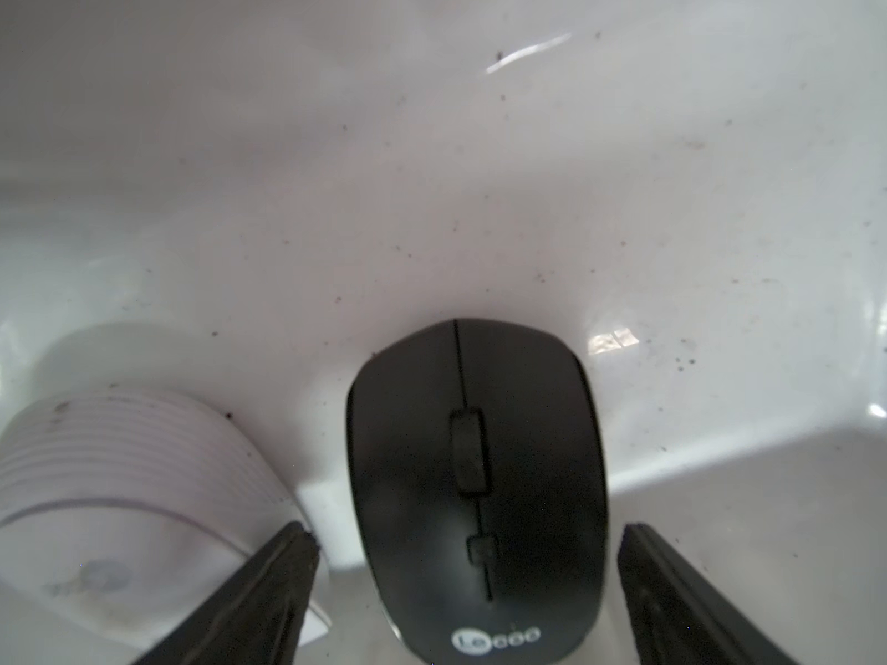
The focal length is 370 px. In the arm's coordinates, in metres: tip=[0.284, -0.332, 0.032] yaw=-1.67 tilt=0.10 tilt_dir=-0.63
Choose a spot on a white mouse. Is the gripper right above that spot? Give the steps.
White mouse: at (113, 489)
Going straight down, the gripper lands at: (467, 542)
Error right in the picture ~ -0.072 m
Error up in the picture ~ 0.027 m
Picture right, in the arm's axes = (cos(yaw), sin(yaw)) = (cos(-1.67), sin(-1.67)) = (-0.099, -0.995)
Picture up, in the arm's axes = (-sin(yaw), cos(yaw)) = (0.995, -0.099)
Move = error right * picture right + error up * picture up = -0.072 * (-0.099, -0.995) + 0.027 * (0.995, -0.099) = (0.034, 0.069) m
Target = tip + move = (0.284, -0.332) + (0.034, 0.069) = (0.318, -0.263) m
Distance to move = sqrt(0.034**2 + 0.069**2) = 0.077 m
Lined up (within 0.02 m)? 0.077 >= 0.02, so no
